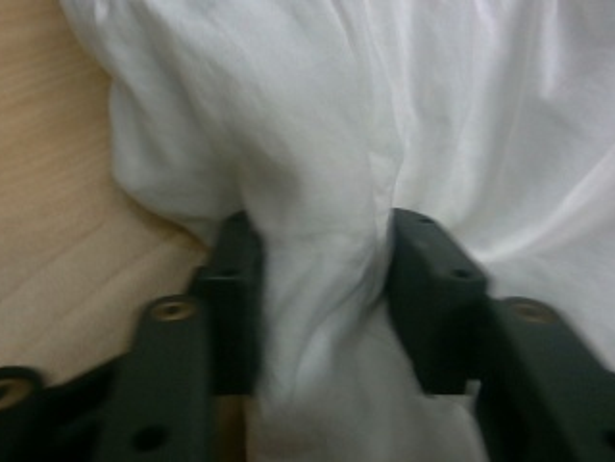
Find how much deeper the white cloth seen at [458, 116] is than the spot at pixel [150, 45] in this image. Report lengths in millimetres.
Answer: About 42 mm.
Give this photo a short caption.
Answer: Black gripper fingers around white fabric
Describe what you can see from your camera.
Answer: A piece of white fabric lies in loose folds over a light, wood-grained surface. Two black gripper fingers reach in from the bottom, one on each side of a gathered fold. The picture is a little blurry.
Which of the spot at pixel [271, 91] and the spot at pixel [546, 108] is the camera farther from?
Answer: the spot at pixel [546, 108]
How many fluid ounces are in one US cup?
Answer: 8 fluid ounces
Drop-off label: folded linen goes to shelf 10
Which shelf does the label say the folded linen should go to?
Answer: Shelf 10
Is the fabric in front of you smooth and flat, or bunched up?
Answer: It is bunched up, with folds and wrinkles running through it.
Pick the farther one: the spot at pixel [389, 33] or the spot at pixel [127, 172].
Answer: The spot at pixel [389, 33] is deeper.
